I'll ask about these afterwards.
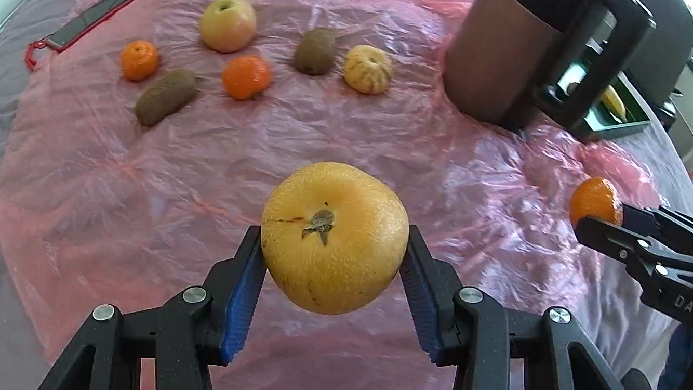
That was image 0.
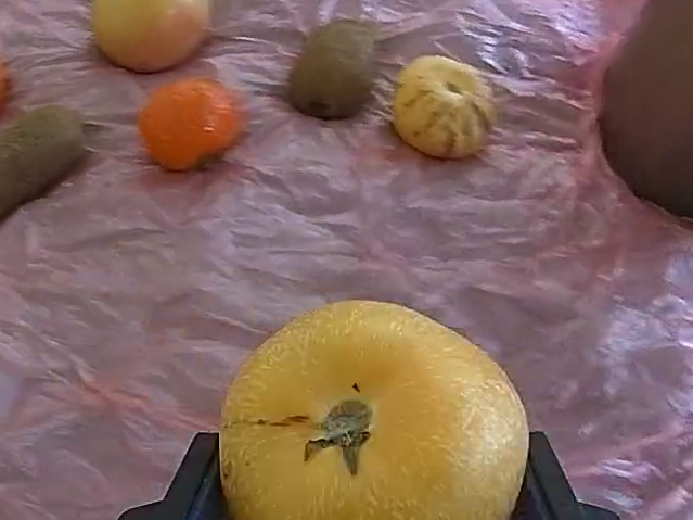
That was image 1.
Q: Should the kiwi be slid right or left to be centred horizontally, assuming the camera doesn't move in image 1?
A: right
